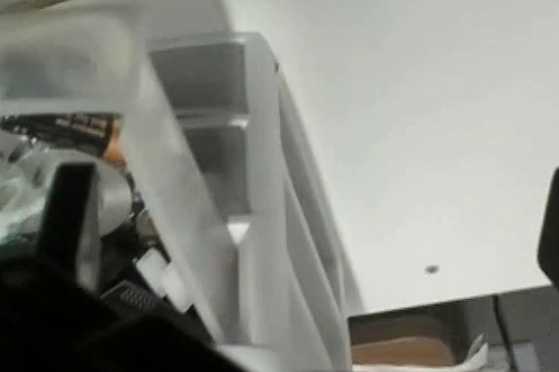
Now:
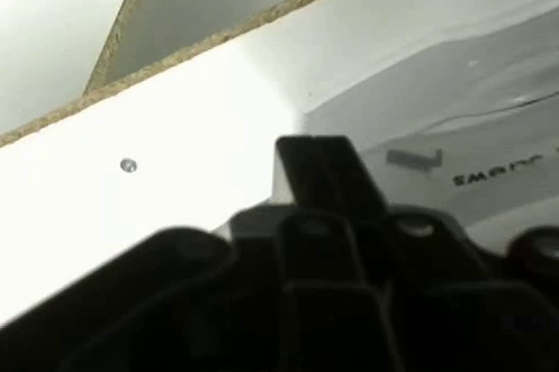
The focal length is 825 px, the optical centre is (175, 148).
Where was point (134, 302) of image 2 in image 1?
on the gripper
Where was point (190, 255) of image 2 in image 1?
on the gripper
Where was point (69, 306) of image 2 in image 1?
on the gripper
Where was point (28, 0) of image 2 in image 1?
out of view
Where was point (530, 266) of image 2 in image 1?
on the gripper
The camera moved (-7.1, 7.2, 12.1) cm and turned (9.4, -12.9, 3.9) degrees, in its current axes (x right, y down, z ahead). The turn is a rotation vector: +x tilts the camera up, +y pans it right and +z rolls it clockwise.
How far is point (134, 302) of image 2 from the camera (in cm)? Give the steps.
Match in image 1: it moves with the camera, so can't triangulate
Depth by eye ~ 10.7 cm
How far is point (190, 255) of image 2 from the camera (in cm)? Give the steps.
Match in image 1: it moves with the camera, so can't triangulate
Depth by eye ~ 11.7 cm
